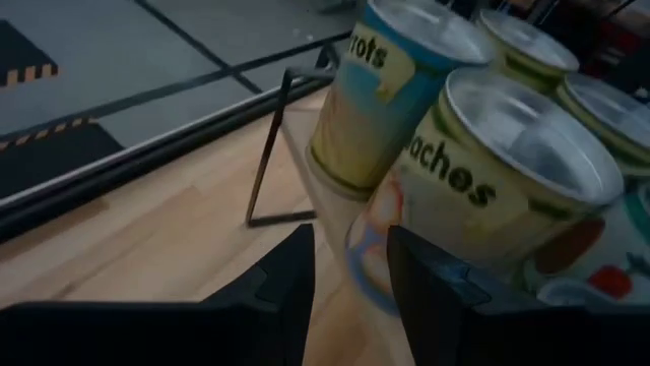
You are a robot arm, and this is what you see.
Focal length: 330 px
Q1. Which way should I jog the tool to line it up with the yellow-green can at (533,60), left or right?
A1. Right

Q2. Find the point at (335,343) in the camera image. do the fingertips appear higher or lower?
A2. Higher

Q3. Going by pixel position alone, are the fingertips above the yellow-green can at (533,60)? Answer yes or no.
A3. No

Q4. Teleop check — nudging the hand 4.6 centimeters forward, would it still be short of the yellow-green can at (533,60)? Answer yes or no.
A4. Yes

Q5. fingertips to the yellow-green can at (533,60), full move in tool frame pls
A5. Right by 10.3 centimeters, up by 5.9 centimeters and forward by 9.6 centimeters

